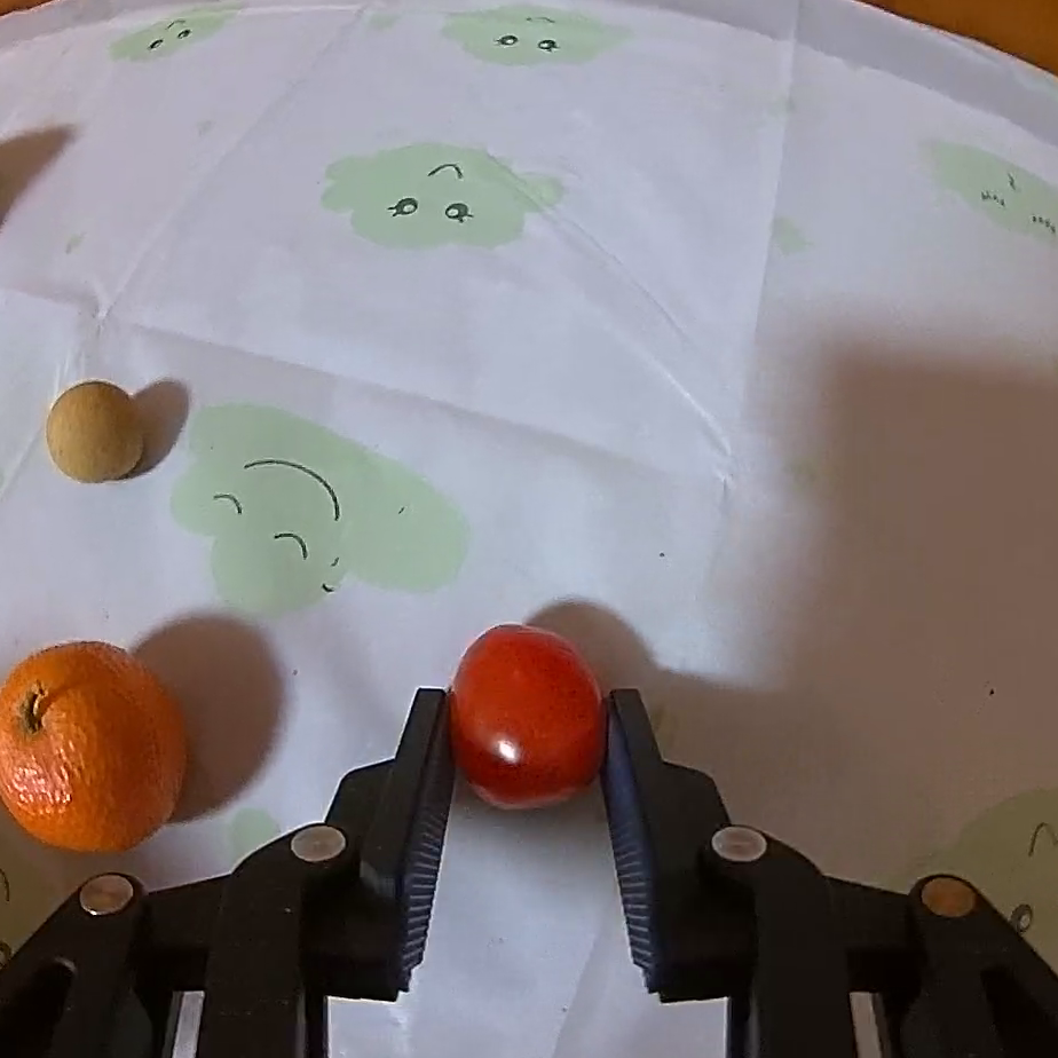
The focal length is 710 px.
Looking at the picture, what's the actual width of the red tomato?
around 2.5 centimeters

For this image, determine the depth of the red tomato.
around 10.8 centimeters

Any idea how far the red tomato at (528, 717) is from the orange at (85, 744)?
around 7.4 centimeters

